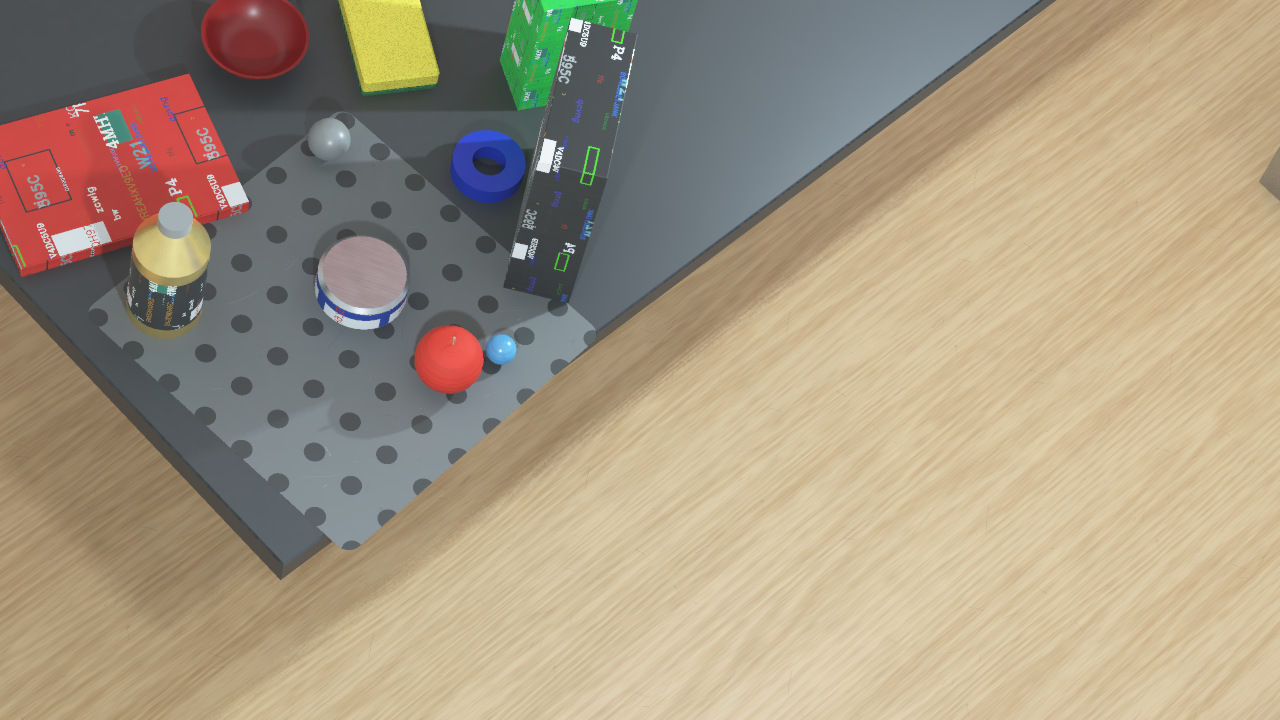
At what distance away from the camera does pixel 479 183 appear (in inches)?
136.58

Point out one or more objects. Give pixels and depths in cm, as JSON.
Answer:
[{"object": "bowl", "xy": [255, 37], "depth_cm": 352.5}]

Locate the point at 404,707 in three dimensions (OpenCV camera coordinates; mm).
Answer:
(-255, 376, 4024)

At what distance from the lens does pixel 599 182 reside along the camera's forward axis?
3.267 meters

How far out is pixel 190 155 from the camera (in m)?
3.432

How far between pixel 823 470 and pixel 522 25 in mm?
962

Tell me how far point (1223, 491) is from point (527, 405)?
0.825m

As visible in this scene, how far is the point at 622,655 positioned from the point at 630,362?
376mm

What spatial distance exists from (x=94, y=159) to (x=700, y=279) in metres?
1.118

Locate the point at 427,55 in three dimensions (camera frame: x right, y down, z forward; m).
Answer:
(-0.202, -0.289, 3.525)

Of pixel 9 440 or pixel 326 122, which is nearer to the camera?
pixel 326 122

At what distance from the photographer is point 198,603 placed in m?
4.042

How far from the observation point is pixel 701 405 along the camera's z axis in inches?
168.58

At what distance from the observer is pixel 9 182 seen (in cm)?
338.3

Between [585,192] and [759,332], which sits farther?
[759,332]

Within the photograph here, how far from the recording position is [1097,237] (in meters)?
4.500

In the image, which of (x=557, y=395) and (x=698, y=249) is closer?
(x=698, y=249)

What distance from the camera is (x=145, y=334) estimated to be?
3346 mm
